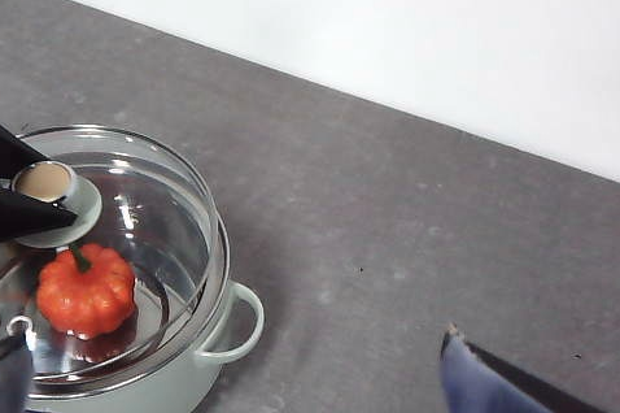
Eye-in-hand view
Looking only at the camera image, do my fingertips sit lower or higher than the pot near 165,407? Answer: Higher.
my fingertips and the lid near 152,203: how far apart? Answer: Roughly 15.5 in.
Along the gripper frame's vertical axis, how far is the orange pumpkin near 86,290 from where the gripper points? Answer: 5.6 in down.
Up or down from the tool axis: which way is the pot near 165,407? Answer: Down.
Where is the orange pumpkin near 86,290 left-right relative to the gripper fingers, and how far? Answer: 4.8 in to the left.
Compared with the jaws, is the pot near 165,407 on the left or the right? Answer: Left.
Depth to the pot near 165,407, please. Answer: Roughly 17.6 in.
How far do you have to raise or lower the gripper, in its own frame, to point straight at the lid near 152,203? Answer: 3.5 in down.
